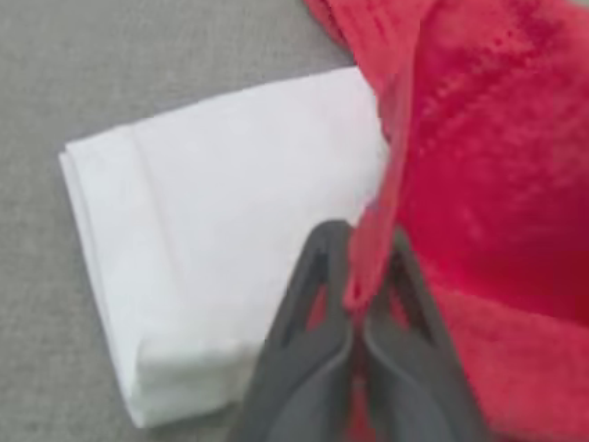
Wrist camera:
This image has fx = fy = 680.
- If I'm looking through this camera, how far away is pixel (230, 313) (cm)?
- 14.5 cm
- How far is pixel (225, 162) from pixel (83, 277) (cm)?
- 4.5 cm
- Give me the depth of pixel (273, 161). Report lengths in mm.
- 182 mm
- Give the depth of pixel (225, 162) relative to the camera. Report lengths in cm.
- 18.1 cm
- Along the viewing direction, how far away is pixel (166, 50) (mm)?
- 244 mm
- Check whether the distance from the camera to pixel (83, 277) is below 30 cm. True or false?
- true
